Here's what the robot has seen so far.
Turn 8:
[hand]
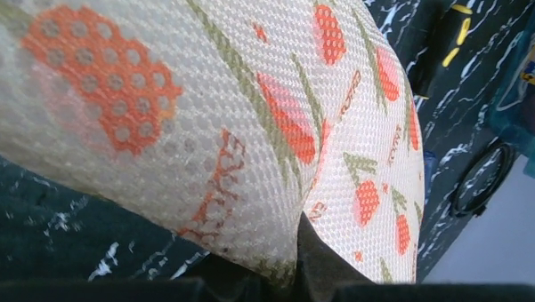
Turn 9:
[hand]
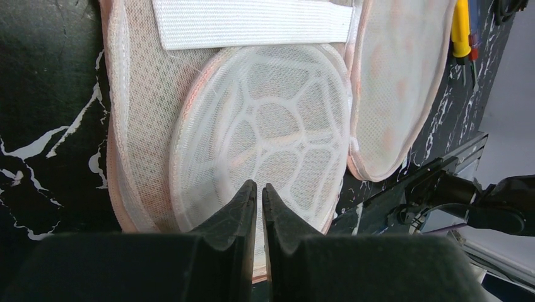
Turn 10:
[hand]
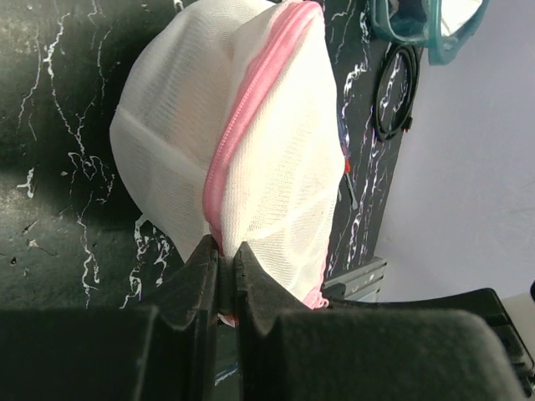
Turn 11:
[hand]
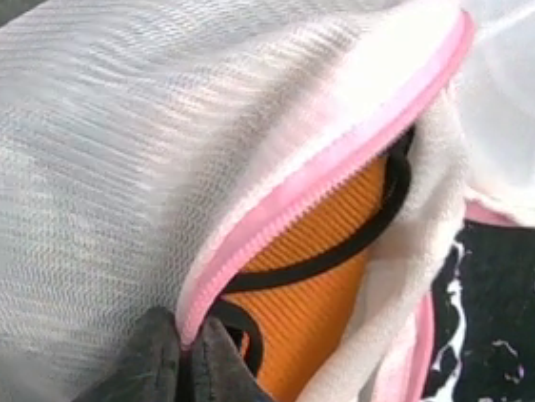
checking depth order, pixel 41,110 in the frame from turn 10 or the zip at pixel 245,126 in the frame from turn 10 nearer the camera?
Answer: the zip at pixel 245,126 in the frame from turn 10
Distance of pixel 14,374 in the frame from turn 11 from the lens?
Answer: 135 millimetres
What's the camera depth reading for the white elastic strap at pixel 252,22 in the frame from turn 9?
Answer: 130 millimetres
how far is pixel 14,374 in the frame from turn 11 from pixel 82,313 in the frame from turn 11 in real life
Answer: 16 millimetres
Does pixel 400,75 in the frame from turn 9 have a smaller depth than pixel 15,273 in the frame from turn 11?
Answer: no
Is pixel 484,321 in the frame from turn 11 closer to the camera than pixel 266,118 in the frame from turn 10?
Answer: no
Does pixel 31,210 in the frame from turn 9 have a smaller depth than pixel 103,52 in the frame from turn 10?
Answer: yes
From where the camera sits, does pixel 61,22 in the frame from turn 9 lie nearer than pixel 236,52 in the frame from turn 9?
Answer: yes
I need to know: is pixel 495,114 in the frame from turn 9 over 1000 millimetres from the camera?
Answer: no
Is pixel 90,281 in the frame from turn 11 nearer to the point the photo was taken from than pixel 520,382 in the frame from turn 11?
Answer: yes
